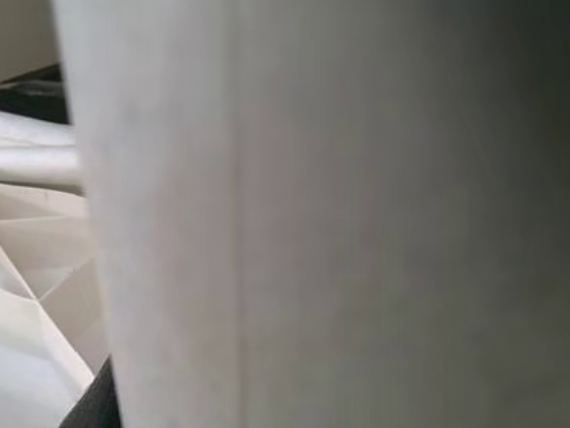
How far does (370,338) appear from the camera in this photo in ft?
0.165

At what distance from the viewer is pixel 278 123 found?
45 millimetres

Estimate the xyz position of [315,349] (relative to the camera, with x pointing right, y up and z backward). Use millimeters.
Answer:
(3, -13, -51)

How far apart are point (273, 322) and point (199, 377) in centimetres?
1.1

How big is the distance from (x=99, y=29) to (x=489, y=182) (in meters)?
0.036

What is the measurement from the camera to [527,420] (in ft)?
0.186

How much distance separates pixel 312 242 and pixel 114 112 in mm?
22

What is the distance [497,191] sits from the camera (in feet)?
0.155

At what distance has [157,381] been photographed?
0.057m

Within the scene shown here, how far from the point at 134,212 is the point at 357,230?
0.071ft

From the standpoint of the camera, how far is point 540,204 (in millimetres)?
48

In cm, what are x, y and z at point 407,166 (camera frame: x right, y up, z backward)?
(1.0, 0.4, -4.5)

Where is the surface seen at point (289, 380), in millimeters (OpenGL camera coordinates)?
(0, -16, -52)

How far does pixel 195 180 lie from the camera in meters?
0.048

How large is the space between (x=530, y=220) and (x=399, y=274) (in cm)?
1.2

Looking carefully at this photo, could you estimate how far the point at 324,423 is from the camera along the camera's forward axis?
0.053m

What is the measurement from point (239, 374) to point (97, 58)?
0.032 m

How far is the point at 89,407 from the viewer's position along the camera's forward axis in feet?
0.218
